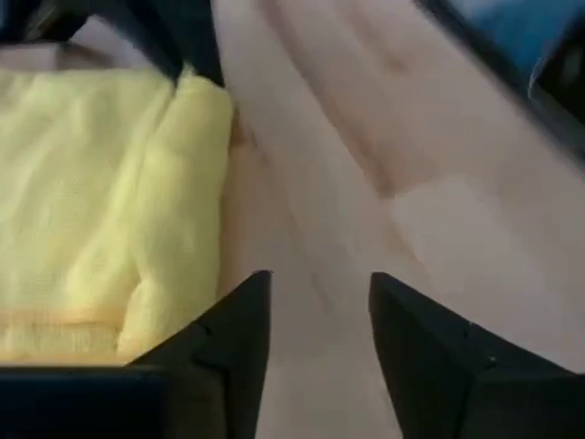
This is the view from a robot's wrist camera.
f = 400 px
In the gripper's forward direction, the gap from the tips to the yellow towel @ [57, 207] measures 0.07 metres.
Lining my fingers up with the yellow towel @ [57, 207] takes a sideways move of 0.12 metres to the left.
